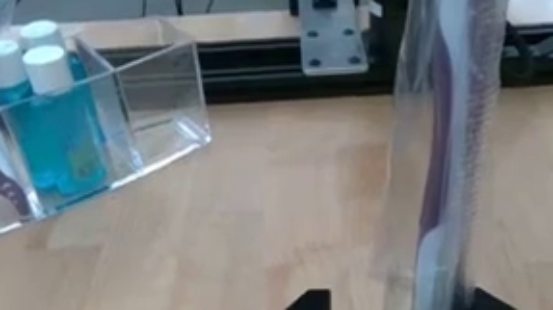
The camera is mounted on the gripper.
What's the camera depth reading for point [178, 233], in inches?
Looks like 14.6 inches.
How far back from the lens is point [330, 106], in inches?
It's 18.6 inches away.
Give me the direct distance from point [178, 233] to point [343, 274]. [inches]
That's roughly 4.1 inches.
How much distance separates the camera from point [390, 58], in inches?
I'd estimate 18.7 inches.
Is distance camera to point [548, 141] smaller than 25 inches?
yes
If you stretched a string from point [390, 58] straight to point [484, 8], how long would it be, in inches?
I'd say 15.9 inches.
Give the depth of point [484, 8] relative to the camera. [inches]
The depth is 3.1 inches.
In this image, is point [490, 264] over 25 inches away from the camera?
no
